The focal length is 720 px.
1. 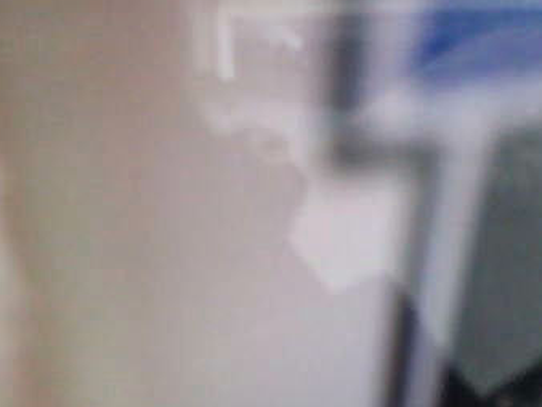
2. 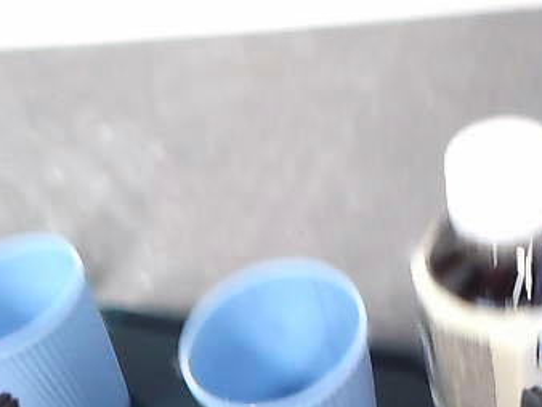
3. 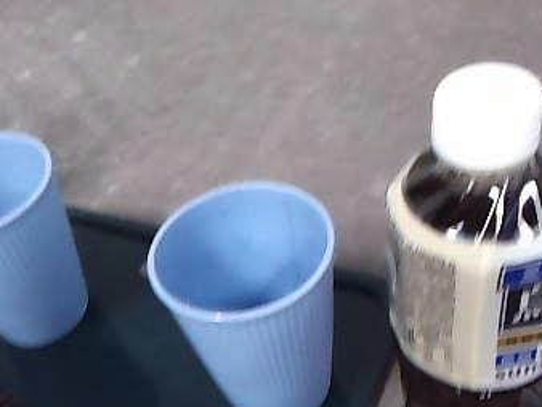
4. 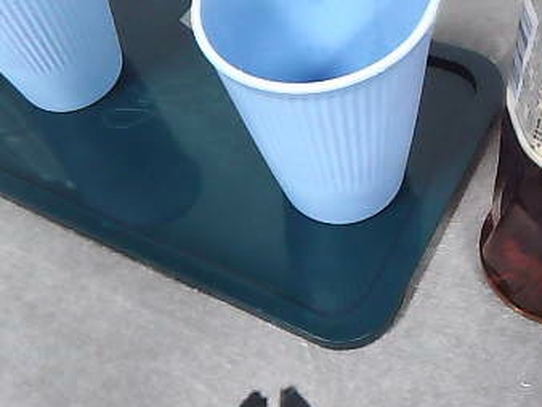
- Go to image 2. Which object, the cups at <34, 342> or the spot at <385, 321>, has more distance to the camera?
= spot at <385, 321>
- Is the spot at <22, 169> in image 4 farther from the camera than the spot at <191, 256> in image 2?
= No.
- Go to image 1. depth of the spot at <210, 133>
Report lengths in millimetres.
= 68
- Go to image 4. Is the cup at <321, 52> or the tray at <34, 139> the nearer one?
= cup
